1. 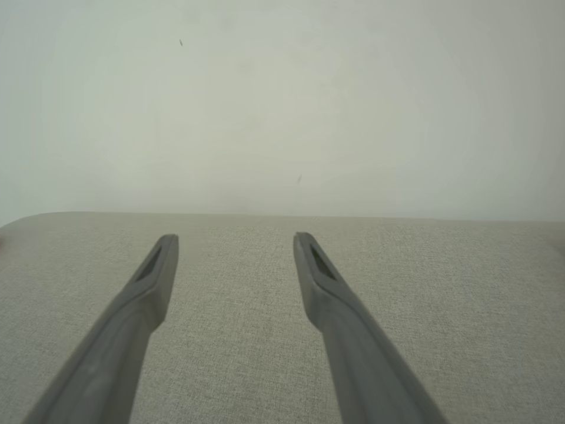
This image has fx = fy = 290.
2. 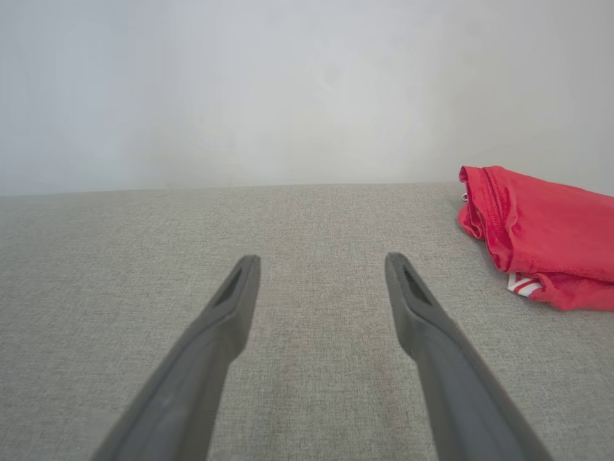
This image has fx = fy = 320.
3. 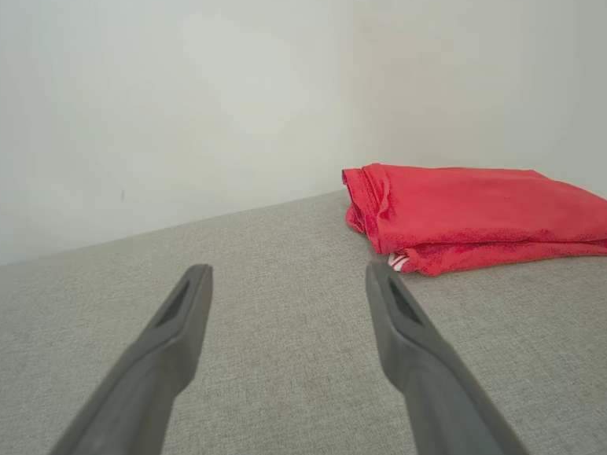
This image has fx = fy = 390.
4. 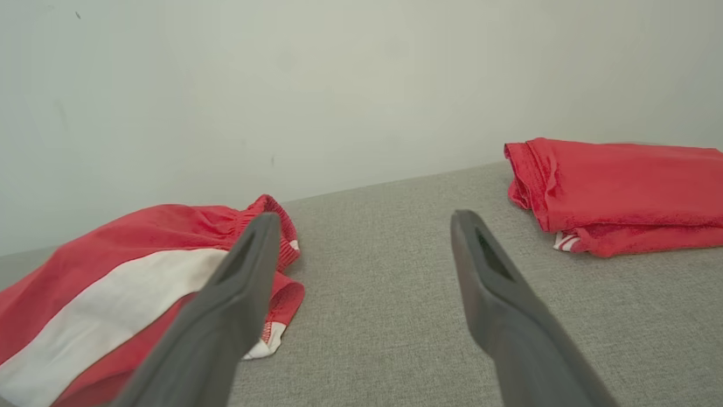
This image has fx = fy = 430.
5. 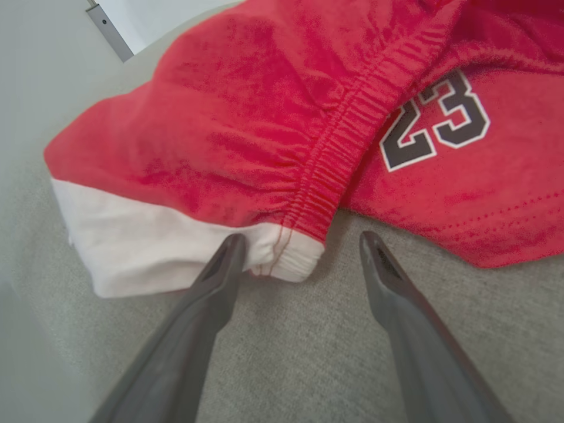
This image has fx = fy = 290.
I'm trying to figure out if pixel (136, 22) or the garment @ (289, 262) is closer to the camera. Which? The garment @ (289, 262).
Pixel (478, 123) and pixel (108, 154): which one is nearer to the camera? Pixel (478, 123).
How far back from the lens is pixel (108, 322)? 6.1 in.
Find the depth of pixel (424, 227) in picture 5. 3.8 in.
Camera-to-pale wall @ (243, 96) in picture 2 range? 18.6 in.
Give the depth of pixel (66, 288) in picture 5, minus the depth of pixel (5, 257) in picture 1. -6.6 in.
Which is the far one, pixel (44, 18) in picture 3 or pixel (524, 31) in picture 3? Pixel (524, 31) in picture 3.
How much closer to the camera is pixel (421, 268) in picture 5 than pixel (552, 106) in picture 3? 20.5 in.
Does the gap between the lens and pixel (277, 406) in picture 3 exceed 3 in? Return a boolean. True
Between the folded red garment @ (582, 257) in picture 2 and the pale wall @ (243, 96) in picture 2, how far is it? 17.5 in.
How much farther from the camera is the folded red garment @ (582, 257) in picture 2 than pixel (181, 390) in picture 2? 5.2 in.
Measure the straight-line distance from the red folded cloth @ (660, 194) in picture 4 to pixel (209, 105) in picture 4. 21.4 in.
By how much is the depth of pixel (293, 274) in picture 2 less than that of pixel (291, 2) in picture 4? 12.6 in.
